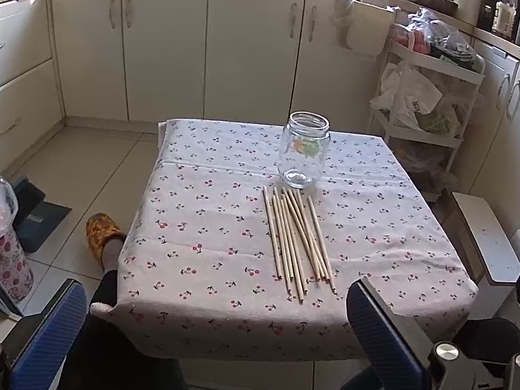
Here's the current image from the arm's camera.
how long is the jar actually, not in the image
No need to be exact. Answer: approximately 13 cm
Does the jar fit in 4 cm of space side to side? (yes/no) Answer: no
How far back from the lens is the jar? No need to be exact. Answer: approximately 50 cm
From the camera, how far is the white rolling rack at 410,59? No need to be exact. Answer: approximately 86 cm
